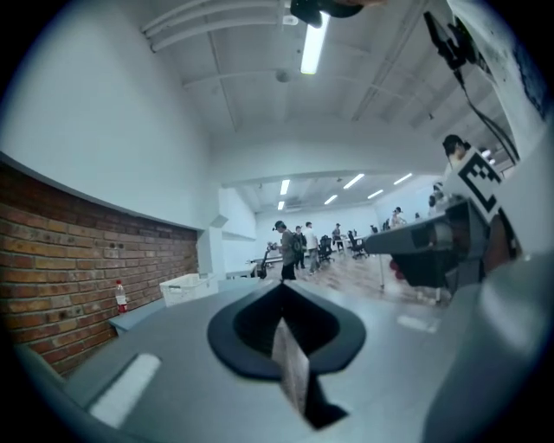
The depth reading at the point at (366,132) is two hundred twenty centimetres.
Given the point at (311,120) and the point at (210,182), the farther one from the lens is the point at (311,120).
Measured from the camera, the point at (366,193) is five hundred centimetres away.
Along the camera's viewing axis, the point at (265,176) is one hundred ninety-three centimetres out.
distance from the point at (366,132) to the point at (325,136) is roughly one hundred eight centimetres
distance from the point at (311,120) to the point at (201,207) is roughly two hundred fifty-one centimetres
